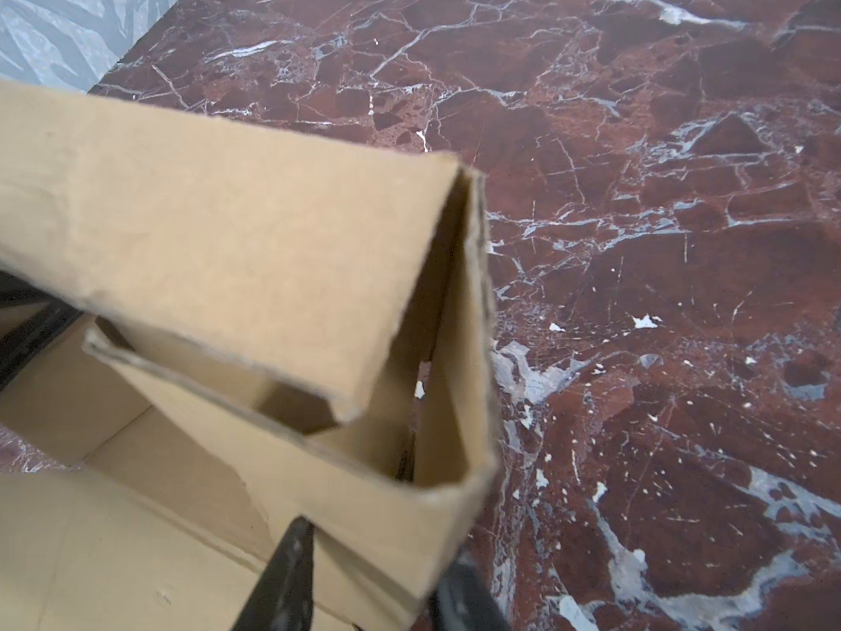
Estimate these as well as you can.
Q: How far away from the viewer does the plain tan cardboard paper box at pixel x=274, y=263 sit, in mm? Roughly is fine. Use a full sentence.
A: Measured from the camera, the plain tan cardboard paper box at pixel x=274, y=263 is 62 mm away.
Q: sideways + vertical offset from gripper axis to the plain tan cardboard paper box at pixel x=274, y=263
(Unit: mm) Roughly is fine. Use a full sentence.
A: Aligning the claw with the plain tan cardboard paper box at pixel x=274, y=263 in the gripper's own frame takes 13 mm left and 65 mm up.
